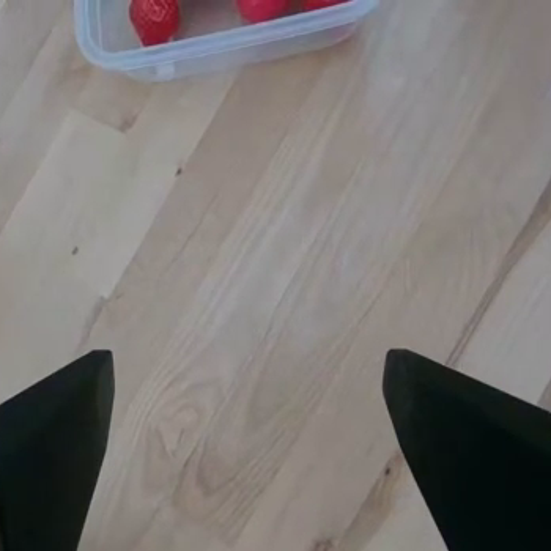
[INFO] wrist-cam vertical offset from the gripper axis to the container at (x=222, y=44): Up 0.09 m
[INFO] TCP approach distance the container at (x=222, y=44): 0.21 m
